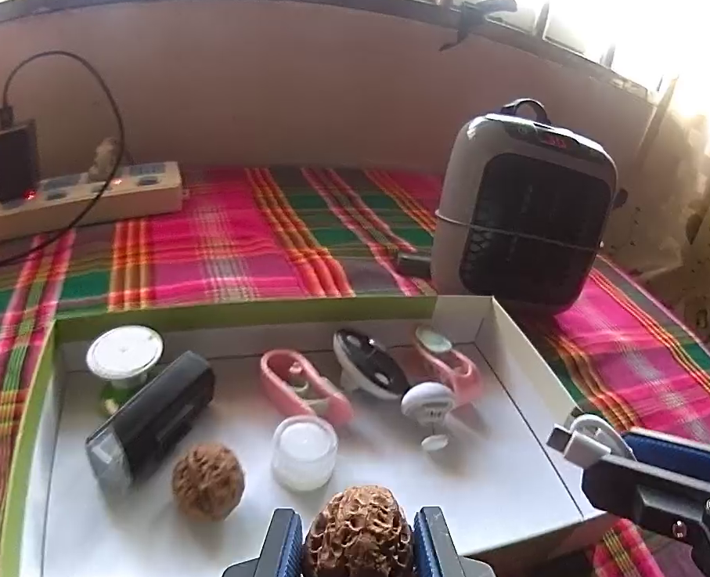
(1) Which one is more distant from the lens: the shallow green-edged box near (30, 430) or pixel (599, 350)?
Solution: pixel (599, 350)
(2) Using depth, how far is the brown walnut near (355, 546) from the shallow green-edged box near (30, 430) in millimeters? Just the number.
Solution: 141
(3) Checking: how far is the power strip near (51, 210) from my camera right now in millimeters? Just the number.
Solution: 344
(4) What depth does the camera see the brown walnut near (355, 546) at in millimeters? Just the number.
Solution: 92
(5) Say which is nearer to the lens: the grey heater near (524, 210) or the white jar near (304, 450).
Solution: white jar
